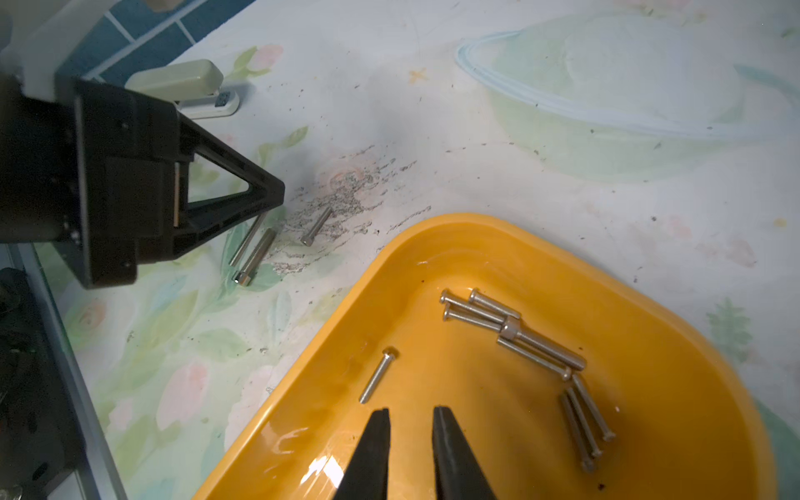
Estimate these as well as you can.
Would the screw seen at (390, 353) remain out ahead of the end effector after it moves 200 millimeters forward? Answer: no
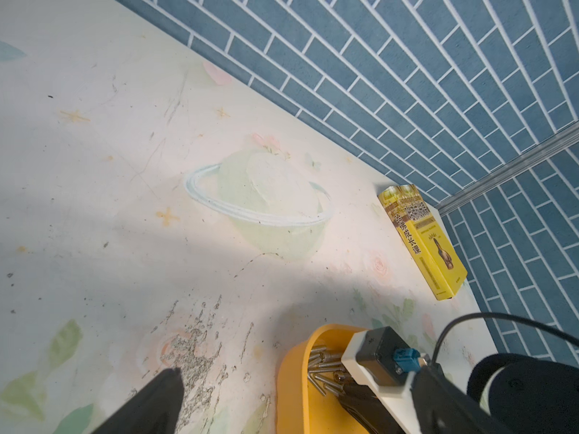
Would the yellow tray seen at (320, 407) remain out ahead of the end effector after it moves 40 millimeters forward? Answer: yes
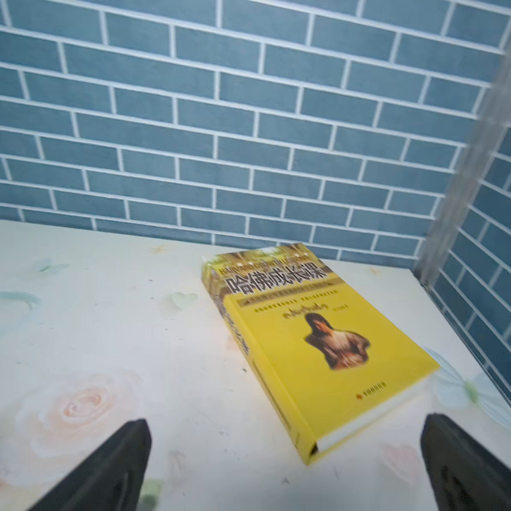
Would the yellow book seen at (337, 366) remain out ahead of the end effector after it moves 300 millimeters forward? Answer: no
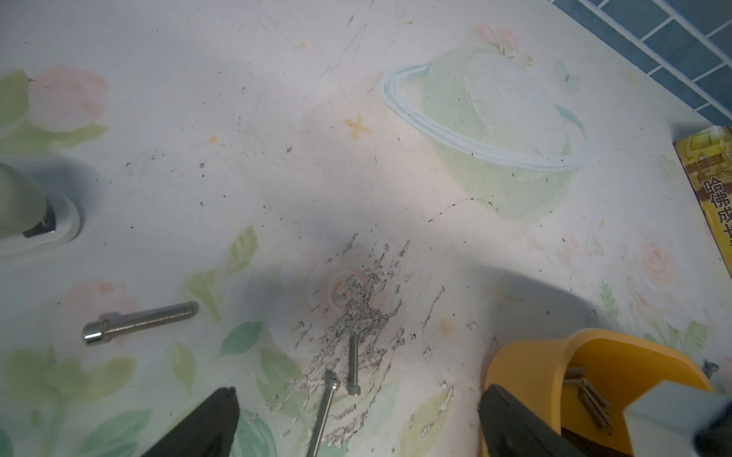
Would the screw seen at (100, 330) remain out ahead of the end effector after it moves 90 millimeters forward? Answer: no
